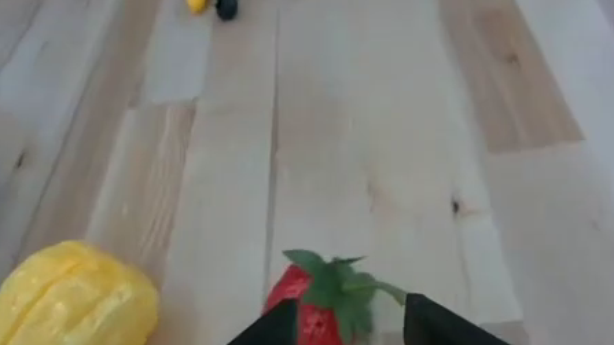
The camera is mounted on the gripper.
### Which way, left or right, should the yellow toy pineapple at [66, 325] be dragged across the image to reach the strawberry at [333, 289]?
right

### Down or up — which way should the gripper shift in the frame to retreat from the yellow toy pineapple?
up

